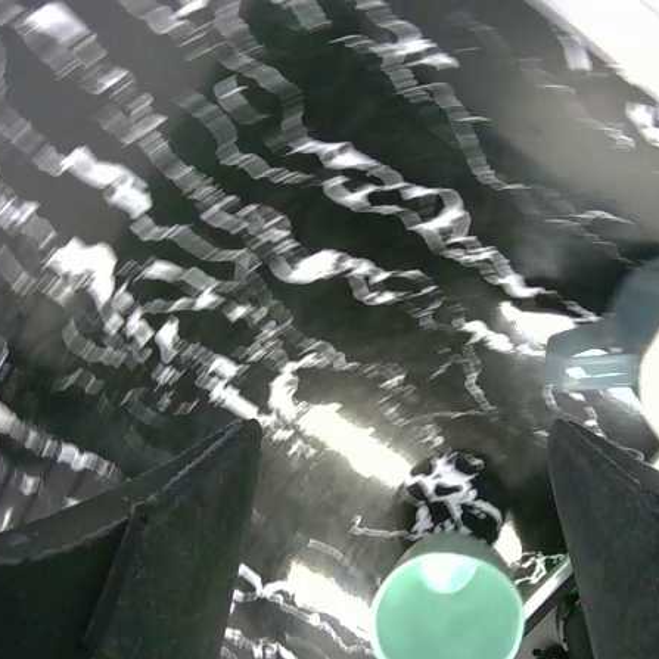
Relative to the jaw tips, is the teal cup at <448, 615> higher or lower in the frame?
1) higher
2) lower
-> 2
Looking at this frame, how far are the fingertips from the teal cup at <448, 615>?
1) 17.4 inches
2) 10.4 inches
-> 2
